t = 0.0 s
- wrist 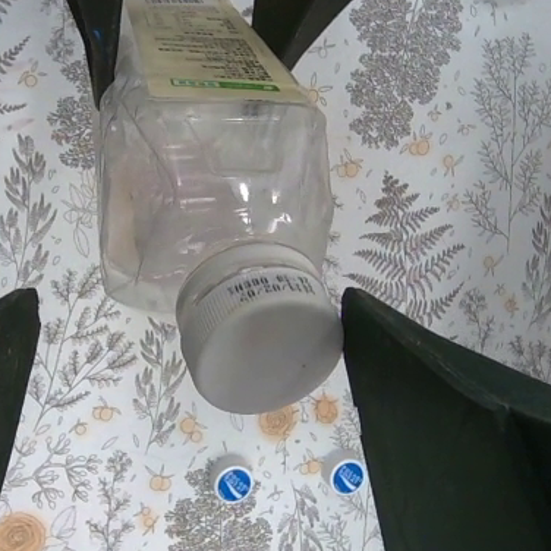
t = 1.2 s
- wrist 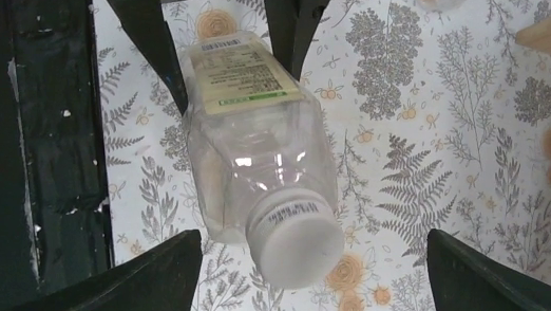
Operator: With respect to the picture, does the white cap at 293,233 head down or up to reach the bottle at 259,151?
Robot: Up.
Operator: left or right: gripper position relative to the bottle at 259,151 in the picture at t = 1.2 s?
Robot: Right.
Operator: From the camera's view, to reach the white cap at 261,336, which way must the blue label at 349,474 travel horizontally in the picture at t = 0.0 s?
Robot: Left.
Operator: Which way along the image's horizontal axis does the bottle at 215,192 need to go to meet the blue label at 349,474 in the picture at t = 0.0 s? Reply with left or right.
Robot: Right.
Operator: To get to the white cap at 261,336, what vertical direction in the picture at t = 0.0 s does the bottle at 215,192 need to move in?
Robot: Down.
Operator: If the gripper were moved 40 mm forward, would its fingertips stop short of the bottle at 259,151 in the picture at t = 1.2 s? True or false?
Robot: True.
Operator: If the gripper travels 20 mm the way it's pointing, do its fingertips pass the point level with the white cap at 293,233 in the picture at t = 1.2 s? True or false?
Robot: True.
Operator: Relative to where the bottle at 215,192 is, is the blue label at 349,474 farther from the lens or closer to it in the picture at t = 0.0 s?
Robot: Farther.
